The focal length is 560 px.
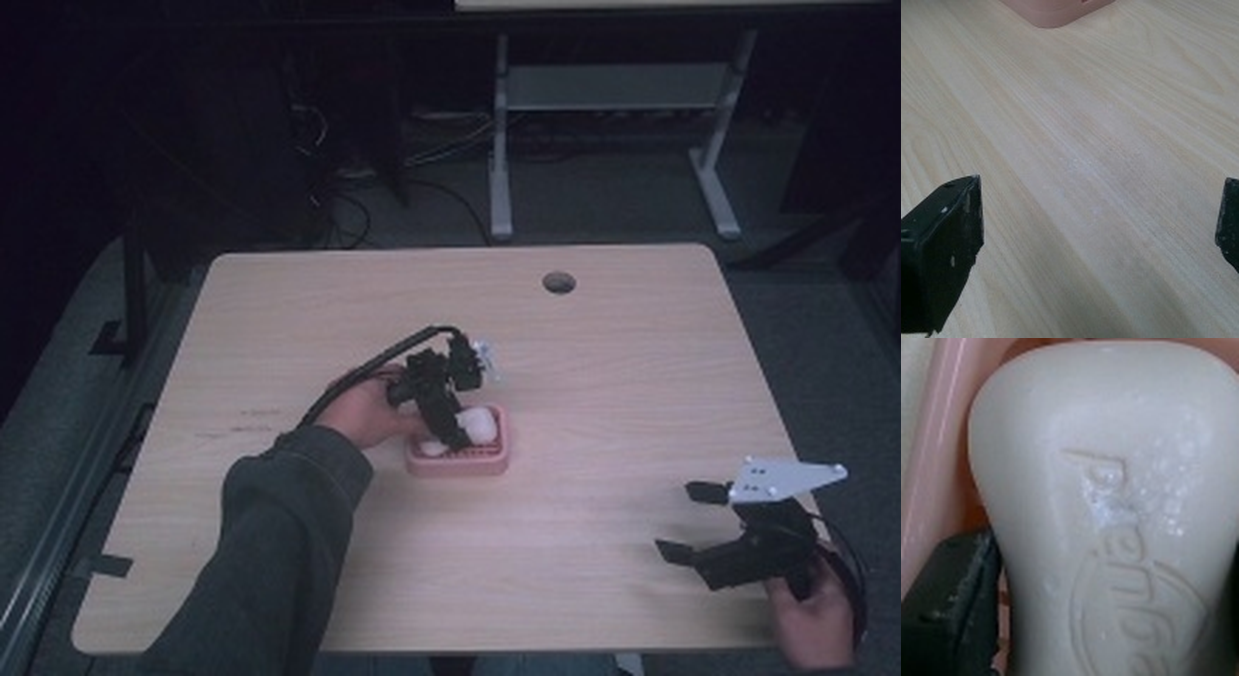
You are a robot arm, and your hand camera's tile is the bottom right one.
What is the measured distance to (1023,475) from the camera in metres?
0.077

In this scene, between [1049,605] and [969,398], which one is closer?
[1049,605]

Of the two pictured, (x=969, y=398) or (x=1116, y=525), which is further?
(x=969, y=398)

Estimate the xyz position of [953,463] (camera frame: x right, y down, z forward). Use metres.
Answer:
(-0.022, -0.008, 0.105)

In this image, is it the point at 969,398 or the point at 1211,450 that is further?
the point at 969,398

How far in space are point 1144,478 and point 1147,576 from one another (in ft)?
0.043

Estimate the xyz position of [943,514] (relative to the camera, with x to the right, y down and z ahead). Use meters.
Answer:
(-0.023, 0.002, 0.103)

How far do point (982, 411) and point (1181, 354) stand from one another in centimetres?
3.0

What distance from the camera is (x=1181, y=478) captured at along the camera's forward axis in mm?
76

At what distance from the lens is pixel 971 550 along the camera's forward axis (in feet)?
0.279

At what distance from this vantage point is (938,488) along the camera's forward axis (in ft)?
0.340

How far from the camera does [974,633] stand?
0.244 feet

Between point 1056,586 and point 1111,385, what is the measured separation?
29 mm

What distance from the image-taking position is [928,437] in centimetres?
10.3

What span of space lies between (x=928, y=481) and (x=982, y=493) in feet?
0.074

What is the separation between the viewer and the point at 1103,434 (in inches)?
3.01

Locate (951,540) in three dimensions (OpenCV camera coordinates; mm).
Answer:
(-21, 6, 99)

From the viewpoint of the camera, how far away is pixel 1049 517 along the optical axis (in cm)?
7.6

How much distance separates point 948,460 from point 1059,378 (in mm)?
33

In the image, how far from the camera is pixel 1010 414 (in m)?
0.079
